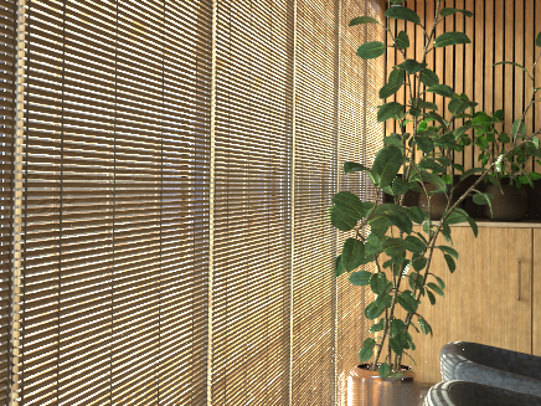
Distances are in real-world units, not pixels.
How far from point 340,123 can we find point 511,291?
8.63 ft

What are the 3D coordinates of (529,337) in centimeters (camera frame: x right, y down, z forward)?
(195, 101, 833)

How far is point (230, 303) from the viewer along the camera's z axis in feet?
12.4

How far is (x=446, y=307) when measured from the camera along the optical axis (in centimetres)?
845

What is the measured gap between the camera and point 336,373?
643 centimetres

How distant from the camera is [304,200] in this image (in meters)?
5.23

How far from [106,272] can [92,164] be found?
10.4 inches

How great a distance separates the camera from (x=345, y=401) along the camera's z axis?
683cm

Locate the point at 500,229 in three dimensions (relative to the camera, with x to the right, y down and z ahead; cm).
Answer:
(174, 20, 836)

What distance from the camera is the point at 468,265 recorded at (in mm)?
8408

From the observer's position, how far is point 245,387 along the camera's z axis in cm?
402

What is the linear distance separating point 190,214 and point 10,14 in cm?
131

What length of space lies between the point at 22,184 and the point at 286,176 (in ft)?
8.93

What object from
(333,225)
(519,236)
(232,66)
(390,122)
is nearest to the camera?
(232,66)

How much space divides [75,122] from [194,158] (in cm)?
96

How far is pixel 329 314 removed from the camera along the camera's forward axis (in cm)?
609

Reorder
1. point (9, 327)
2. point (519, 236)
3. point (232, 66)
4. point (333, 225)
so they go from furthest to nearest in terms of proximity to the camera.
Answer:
point (519, 236), point (333, 225), point (232, 66), point (9, 327)

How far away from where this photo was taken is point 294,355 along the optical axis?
5018 millimetres

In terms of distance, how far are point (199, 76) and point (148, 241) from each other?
0.67 m

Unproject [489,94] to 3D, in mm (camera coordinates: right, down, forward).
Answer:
(1788, -882, 8953)

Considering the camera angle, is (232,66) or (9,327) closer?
(9,327)

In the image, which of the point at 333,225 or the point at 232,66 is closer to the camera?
the point at 232,66

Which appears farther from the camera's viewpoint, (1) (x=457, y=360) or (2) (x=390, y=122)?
(2) (x=390, y=122)
